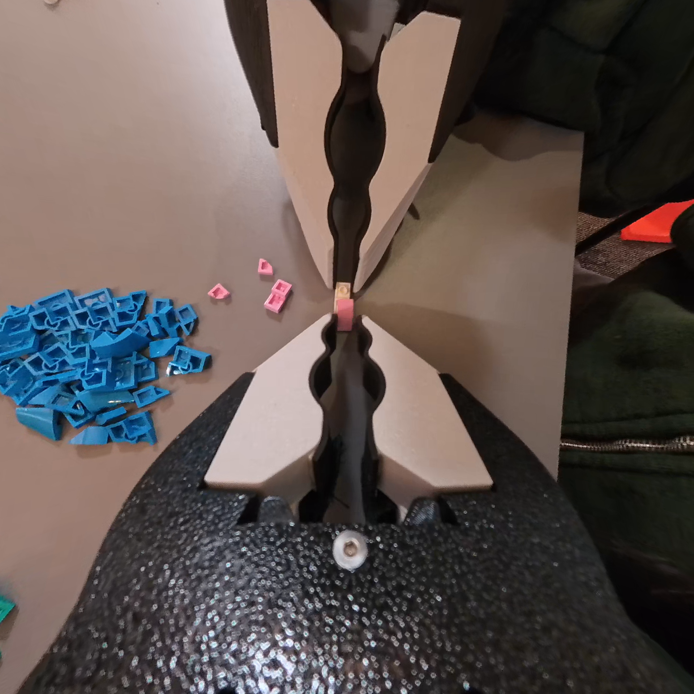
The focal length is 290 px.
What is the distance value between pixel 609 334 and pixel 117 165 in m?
0.311

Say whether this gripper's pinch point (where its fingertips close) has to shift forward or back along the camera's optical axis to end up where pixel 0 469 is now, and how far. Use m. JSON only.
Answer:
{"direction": "back", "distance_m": 0.020}

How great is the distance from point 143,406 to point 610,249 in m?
1.316

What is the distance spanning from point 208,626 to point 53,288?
0.182 metres

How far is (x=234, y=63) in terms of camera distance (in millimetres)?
180

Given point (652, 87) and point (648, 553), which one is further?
point (652, 87)

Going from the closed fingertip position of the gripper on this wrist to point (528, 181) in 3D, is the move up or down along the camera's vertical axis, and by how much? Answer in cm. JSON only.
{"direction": "up", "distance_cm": 8.7}

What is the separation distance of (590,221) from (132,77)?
1.280m

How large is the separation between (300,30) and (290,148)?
33 millimetres

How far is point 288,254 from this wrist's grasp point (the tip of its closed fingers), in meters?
0.049

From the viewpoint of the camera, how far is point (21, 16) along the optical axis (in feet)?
0.575

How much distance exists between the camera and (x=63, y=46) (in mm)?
174

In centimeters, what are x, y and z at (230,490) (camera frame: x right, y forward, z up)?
(-2.5, 6.3, -3.1)

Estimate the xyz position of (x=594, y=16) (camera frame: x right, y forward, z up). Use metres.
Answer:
(0.116, 0.136, 0.154)

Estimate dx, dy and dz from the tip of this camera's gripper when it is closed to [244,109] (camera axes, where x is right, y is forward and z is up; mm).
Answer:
(-62, 23, 127)

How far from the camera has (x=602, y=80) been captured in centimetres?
17.0

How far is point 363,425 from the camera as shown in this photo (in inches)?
5.78

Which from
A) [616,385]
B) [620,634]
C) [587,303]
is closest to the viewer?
[620,634]

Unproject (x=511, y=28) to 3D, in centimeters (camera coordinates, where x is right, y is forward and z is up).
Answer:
(8.5, 15.0, 16.5)

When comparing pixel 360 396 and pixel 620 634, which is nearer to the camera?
pixel 620 634

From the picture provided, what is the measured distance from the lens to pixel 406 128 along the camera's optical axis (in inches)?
4.36

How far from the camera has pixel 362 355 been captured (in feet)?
0.421

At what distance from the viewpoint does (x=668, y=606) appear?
13.1cm

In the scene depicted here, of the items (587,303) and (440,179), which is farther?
(587,303)

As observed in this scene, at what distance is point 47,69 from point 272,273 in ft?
0.598

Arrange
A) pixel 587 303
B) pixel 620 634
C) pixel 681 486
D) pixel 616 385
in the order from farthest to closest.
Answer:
pixel 587 303, pixel 616 385, pixel 681 486, pixel 620 634

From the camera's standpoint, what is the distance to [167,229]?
158mm
